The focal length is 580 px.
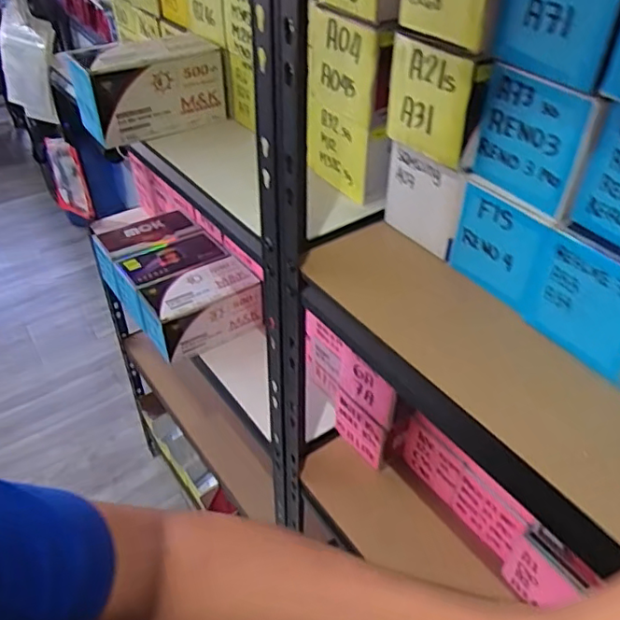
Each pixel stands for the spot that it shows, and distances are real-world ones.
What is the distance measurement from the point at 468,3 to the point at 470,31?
0.78 inches

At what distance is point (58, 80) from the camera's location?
91.1 cm

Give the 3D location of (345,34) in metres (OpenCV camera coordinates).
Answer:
(0.033, -0.262, 0.548)

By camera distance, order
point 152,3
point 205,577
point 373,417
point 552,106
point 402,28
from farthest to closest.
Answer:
point 152,3 → point 373,417 → point 402,28 → point 552,106 → point 205,577

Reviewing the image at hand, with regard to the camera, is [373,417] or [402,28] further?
[373,417]

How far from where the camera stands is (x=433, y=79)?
481 mm

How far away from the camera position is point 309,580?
1.036ft

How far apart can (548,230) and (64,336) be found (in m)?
1.874

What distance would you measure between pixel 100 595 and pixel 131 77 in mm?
569

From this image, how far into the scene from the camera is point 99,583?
30.4 cm

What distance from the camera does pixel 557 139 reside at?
427 mm

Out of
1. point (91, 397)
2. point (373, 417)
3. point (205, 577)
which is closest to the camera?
point (205, 577)

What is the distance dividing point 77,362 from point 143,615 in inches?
67.29

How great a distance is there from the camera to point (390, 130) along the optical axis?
0.553 meters

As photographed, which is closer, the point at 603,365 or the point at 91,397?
the point at 603,365

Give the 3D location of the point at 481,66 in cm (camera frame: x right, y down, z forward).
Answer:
(13.3, -18.9, 44.7)

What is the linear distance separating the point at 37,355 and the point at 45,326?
0.390ft

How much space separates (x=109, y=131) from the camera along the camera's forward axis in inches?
27.89

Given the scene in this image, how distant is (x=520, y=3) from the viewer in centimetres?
40.3

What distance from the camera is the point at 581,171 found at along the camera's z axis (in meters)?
0.423

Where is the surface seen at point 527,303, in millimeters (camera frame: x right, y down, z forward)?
(186, -5, 495)

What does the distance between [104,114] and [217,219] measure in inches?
8.63
